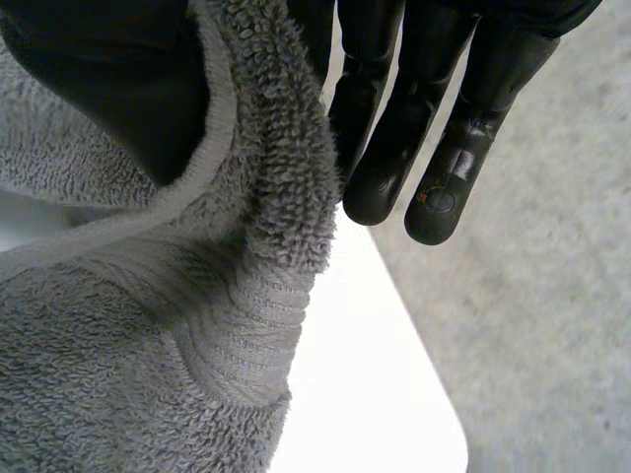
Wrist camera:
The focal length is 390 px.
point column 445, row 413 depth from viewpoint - 64.8 centimeters
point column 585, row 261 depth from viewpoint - 55.2 centimeters
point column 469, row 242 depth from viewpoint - 63.4 centimeters
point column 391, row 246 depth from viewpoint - 70.6 centimeters
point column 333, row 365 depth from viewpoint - 46.9 centimeters
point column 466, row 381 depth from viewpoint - 66.4 centimeters
